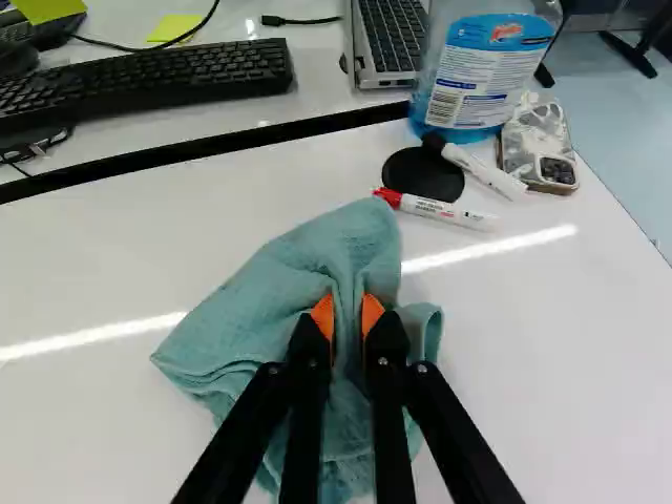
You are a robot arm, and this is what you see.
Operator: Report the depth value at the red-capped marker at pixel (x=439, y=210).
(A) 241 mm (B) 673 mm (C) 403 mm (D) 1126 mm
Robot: A
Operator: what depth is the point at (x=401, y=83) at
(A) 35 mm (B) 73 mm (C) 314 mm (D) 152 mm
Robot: C
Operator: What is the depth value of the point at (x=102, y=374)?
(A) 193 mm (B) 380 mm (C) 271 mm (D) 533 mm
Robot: A
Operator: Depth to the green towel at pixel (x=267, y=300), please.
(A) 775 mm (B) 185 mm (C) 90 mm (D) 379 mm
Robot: B
